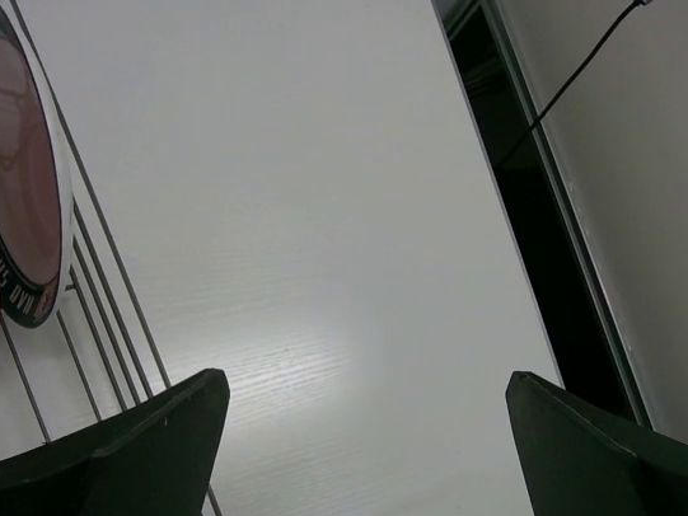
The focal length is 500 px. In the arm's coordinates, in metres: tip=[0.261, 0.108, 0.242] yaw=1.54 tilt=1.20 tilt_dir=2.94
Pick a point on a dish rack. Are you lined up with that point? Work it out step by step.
Dish rack: at (41, 384)
Where the gripper would land if it went straight down: (230, 439)
Error right in the image ≈ -0.128 m
Error up in the image ≈ 0.033 m
Image right, in the arm's axes = (cos(yaw), sin(yaw)) = (cos(1.54), sin(1.54)) = (0.031, 1.000)
Image up, in the arm's axes = (-sin(yaw), cos(yaw)) = (-1.000, 0.031)
Move = error right × image right + error up × image up = -0.128 × (0.031, 1.000) + 0.033 × (-1.000, 0.031) = (-0.037, -0.127) m
Goal = tip + move = (0.261, 0.108) + (-0.037, -0.127) = (0.224, -0.019) m
Distance to move = √((-0.037)² + (-0.127)²) = 0.132 m
Lined up (within 0.02 m)? 0.132 ≥ 0.02, so no
